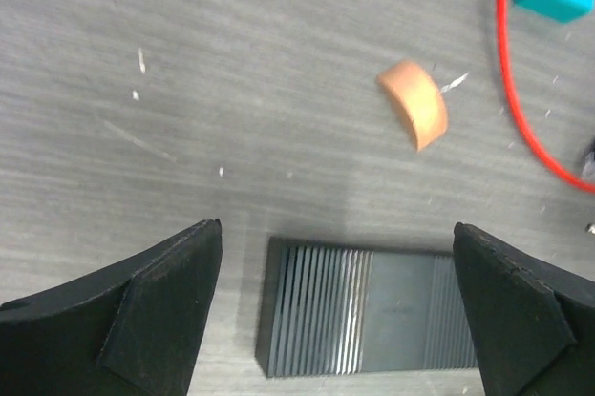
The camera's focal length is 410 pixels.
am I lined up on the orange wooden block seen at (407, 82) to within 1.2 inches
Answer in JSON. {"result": false}
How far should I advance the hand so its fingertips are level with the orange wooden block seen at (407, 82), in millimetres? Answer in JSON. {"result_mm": 121}
